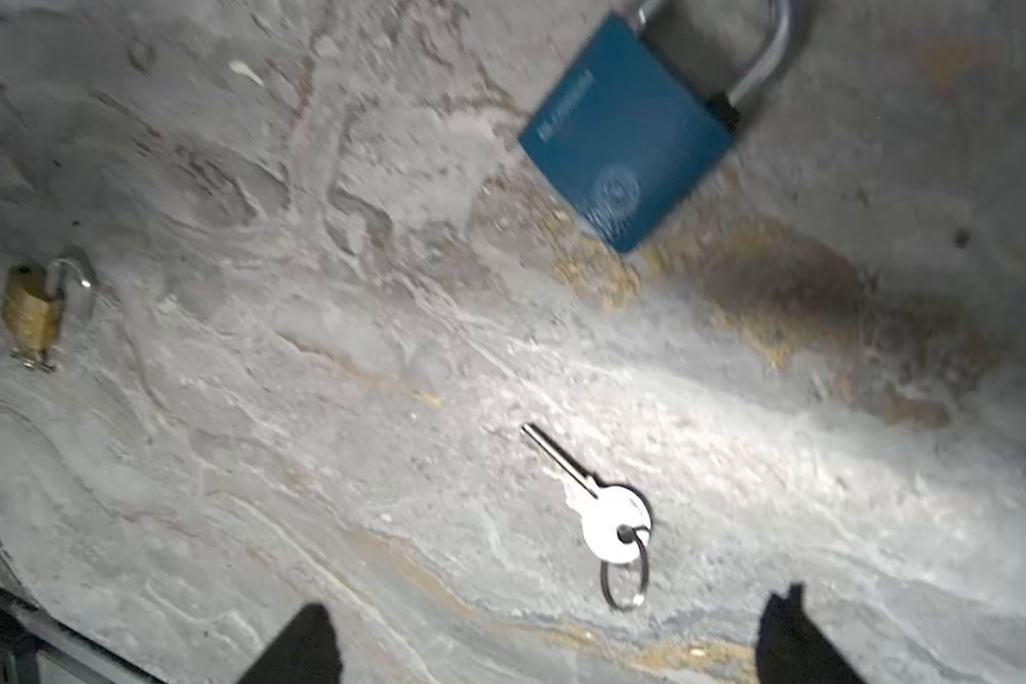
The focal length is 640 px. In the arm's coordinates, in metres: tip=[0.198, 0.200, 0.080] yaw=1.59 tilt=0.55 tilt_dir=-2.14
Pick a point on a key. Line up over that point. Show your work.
Key: at (595, 497)
Going straight down, the gripper lands at: (673, 446)
Gap right in the image: about -0.020 m
Gap up in the image: about -0.018 m
Image right, in the arm's axes = (cos(yaw), sin(yaw)) = (cos(1.59), sin(1.59)) = (-0.019, 1.000)
Image up, in the arm's axes = (-sin(yaw), cos(yaw)) = (-1.000, -0.019)
Move = gap right * image right + gap up * image up = -0.020 * (-0.019, 1.000) + (-0.018) * (-1.000, -0.019) = (0.018, -0.020) m
New position = tip + move = (0.198, 0.200) + (0.018, -0.020) = (0.216, 0.180) m
Distance to move = sqrt(0.018^2 + (-0.020)^2) = 0.027 m
Already lined up (within 0.02 m)? 0.027 >= 0.02, so no
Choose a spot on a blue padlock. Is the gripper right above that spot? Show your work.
Blue padlock: at (630, 142)
Going straight down, the gripper lands at: (673, 446)
Gap right in the image: about -0.007 m
Gap up in the image: about 0.069 m
Image right, in the arm's axes = (cos(yaw), sin(yaw)) = (cos(1.59), sin(1.59)) = (-0.019, 1.000)
Image up, in the arm's axes = (-sin(yaw), cos(yaw)) = (-1.000, -0.019)
Move = gap right * image right + gap up * image up = -0.007 * (-0.019, 1.000) + 0.069 * (-1.000, -0.019) = (-0.069, -0.008) m
New position = tip + move = (0.198, 0.200) + (-0.069, -0.008) = (0.129, 0.192) m
Distance to move = sqrt((-0.069)^2 + (-0.008)^2) = 0.069 m
Lined up (within 0.02 m)? 0.069 >= 0.02, so no
